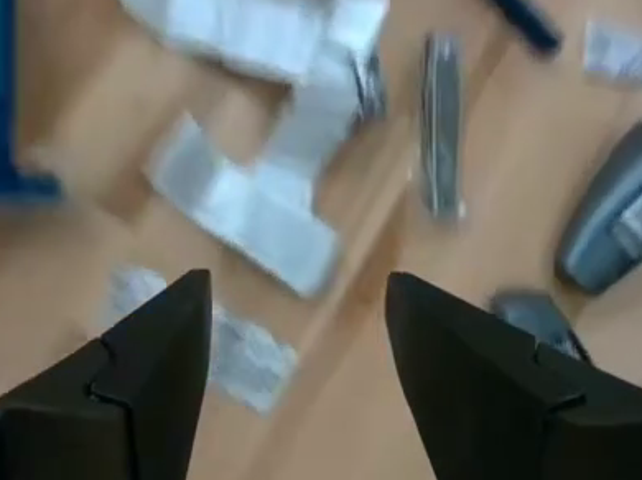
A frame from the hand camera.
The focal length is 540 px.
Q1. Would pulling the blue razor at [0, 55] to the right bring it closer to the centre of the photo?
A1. yes

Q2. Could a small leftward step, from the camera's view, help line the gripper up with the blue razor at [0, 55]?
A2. yes

